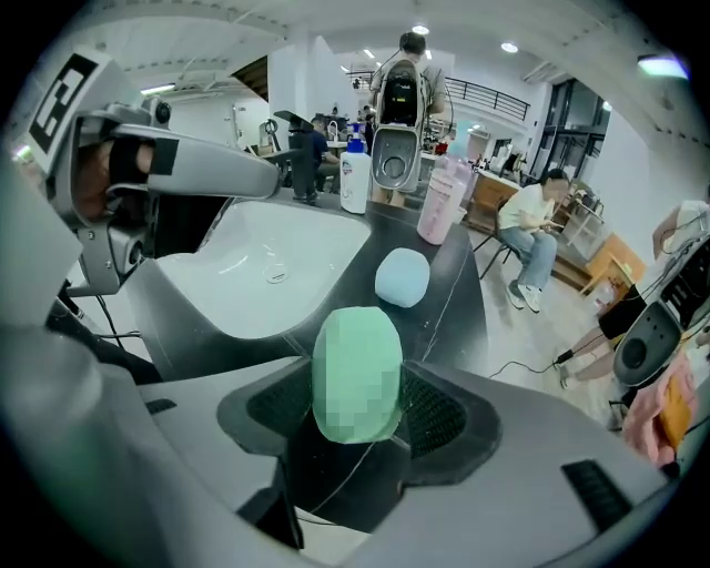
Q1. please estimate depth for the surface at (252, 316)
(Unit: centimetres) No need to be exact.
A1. Looks like 17 centimetres.

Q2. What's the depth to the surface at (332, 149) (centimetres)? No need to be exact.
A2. About 205 centimetres from the camera.

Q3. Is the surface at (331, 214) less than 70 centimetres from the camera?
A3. yes

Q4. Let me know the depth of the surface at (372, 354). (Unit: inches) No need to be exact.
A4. It's about 3 inches away.

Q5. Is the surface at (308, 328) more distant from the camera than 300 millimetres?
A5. no

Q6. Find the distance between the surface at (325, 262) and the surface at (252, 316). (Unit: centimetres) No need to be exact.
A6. Looks like 12 centimetres.

